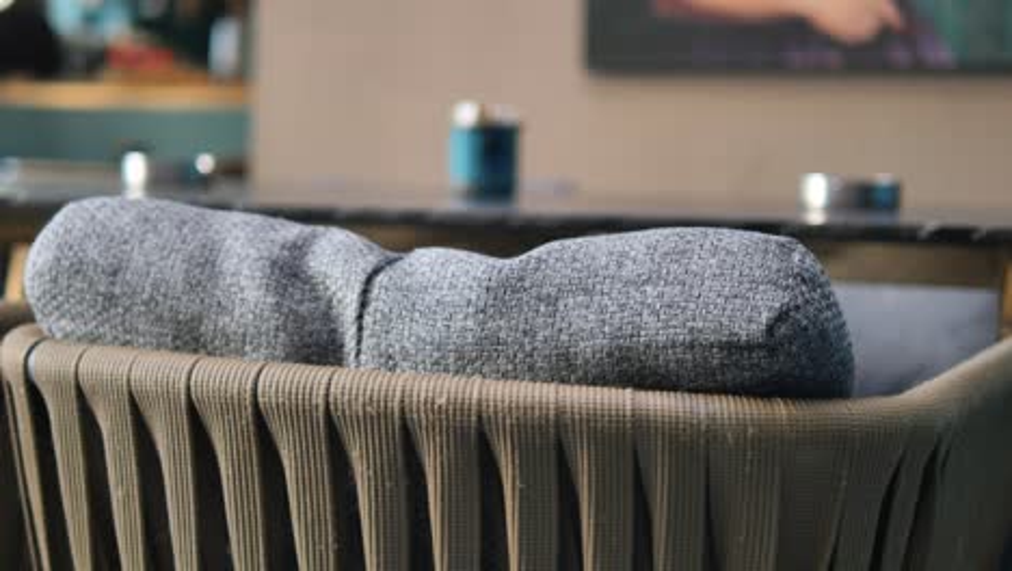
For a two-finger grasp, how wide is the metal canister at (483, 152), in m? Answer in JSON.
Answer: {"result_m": 0.08}
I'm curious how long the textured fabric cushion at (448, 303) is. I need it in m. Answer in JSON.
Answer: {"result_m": 0.54}
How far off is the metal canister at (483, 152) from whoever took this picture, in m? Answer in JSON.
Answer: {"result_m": 2.35}
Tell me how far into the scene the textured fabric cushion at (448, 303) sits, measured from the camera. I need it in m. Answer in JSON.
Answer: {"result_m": 1.30}
